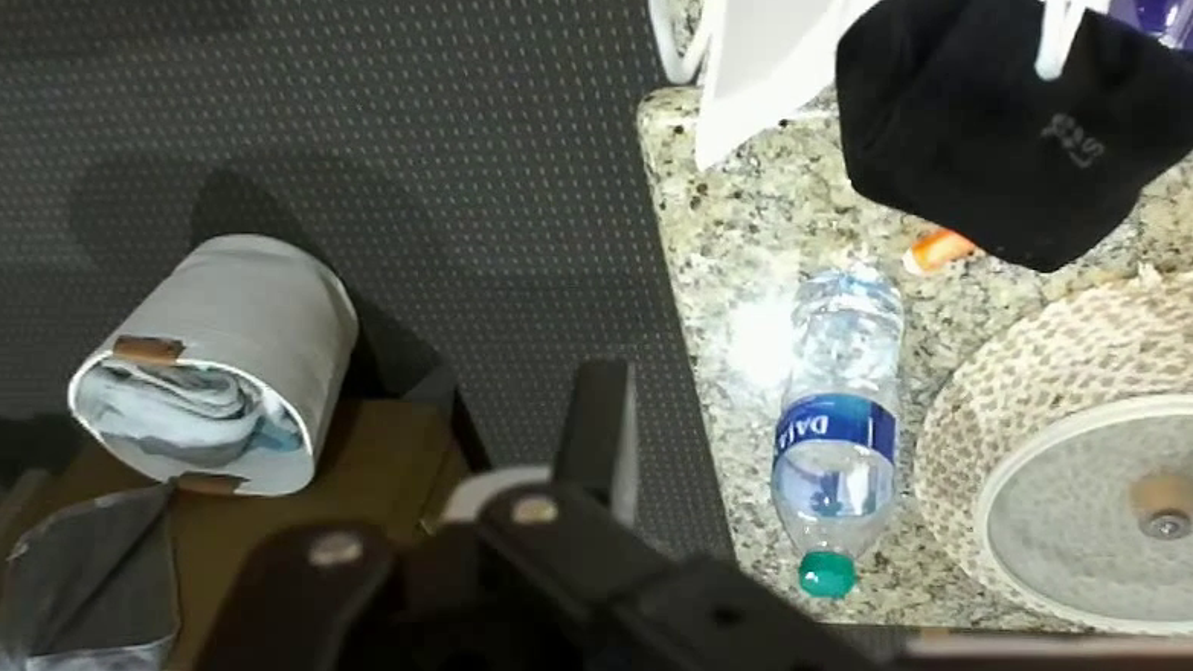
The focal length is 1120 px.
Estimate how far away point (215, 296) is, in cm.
193.4
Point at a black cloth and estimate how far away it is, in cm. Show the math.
Position in the image: (1010, 153)
Opposite edges: (837, 52), (1155, 176)
Apparent size = √((1155 − 837)² + (176 − 52)²) = 341 px
Physical size ≈ 9.7 cm
Distance from the camera = focal length × physical size ÷ apparent size = 1120 × 9.7 ÷ 341 = 31.9 cm
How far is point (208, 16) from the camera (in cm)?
175.0
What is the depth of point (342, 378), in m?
2.302
